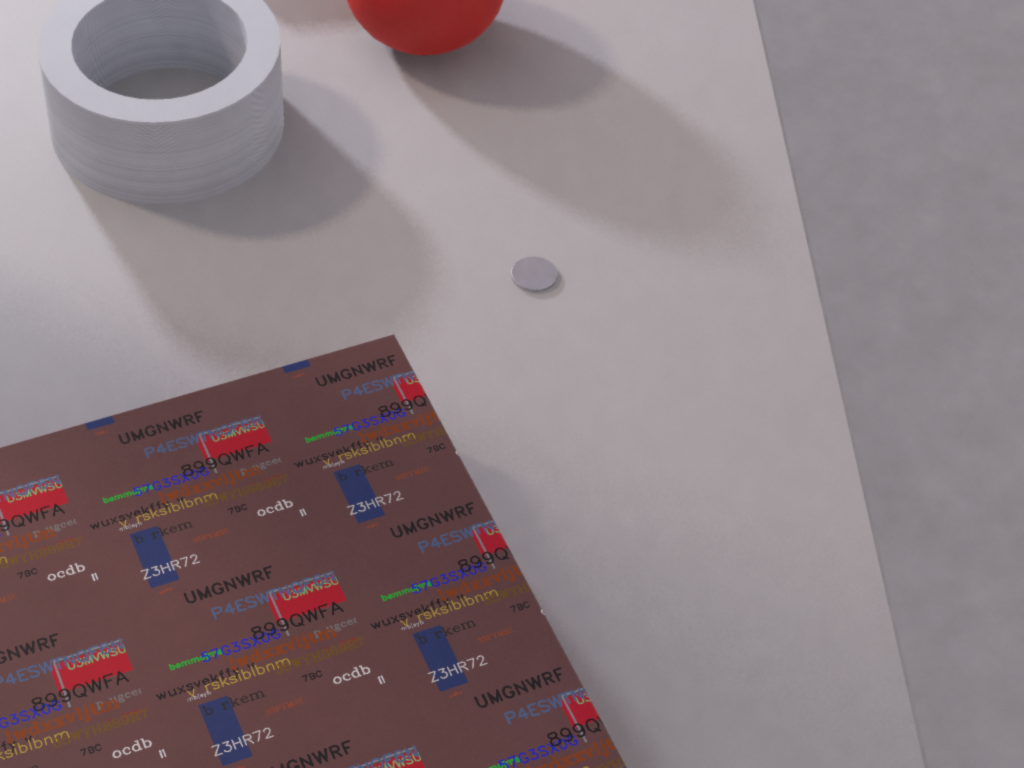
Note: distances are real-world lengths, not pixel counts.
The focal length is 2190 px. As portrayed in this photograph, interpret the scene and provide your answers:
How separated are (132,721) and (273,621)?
0.060 meters

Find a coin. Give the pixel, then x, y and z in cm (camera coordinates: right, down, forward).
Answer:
(534, 274), at (1.0, -4.7, 93.3)

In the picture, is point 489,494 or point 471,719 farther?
point 489,494

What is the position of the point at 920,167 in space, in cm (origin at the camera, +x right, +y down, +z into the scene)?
(41.2, -21.8, 221.1)

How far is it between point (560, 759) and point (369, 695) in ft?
0.221

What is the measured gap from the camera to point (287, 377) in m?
0.820

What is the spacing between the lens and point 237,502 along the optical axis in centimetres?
78.0

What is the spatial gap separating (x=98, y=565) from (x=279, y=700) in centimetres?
8.5

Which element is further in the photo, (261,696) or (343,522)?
(343,522)

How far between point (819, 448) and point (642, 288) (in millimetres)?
109

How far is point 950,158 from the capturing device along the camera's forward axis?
222.1cm

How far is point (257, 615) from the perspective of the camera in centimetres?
74.8

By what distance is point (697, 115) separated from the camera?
100.8 cm

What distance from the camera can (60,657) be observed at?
73.3 cm

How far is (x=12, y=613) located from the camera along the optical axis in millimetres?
744

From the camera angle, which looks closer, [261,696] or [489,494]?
[261,696]

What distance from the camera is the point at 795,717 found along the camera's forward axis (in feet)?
2.607

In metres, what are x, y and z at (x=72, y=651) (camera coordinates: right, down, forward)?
(-0.148, 0.090, 0.735)
